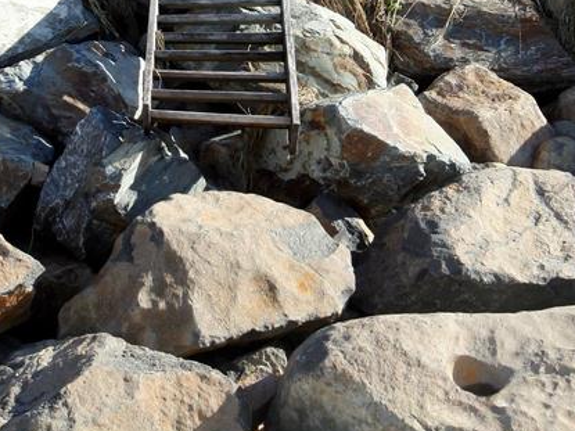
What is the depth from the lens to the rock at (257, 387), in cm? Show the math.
Edge pixels: (228, 376), (284, 350)
Real size across the view ≈ 22.9 cm
Size in pixels = √((284 − 228)² + (376 − 350)²) = 62 px
Focal length ≈ 1400 px
Depth = focal length × real size / size in pixels = 1400 × 22.9 / 62 = 517.1 cm
